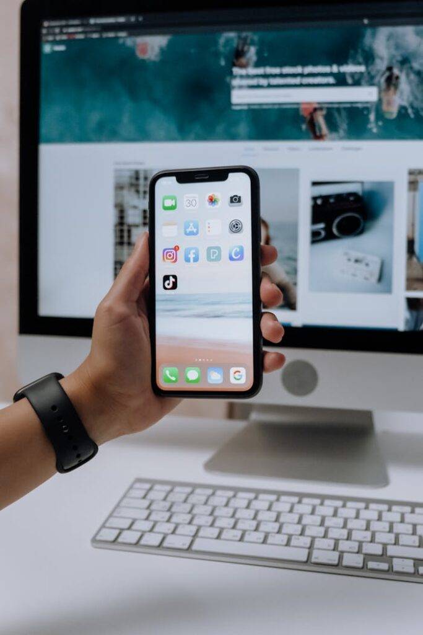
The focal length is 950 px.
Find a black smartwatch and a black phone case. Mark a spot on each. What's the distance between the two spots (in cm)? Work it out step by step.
Black smartwatch: at (59, 422), depth: about 65.4 cm
Black phone case: at (255, 280), depth: about 66.9 cm
Offset across the image: about 16.8 cm
Depth offset = 66.9 - 65.4 = 1.5 cm
Total distance = sqrt(offset across the image^2 + depth offset^2) = sqrt(16.8^2 + 1.5^2) = 16.9 cm
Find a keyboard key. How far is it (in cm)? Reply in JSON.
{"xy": [251, 549], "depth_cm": 63.3}
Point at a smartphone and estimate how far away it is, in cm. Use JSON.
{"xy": [206, 282], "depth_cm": 68.2}
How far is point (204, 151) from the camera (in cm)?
84.3
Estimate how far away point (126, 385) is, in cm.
70.1
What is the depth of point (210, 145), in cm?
84.1
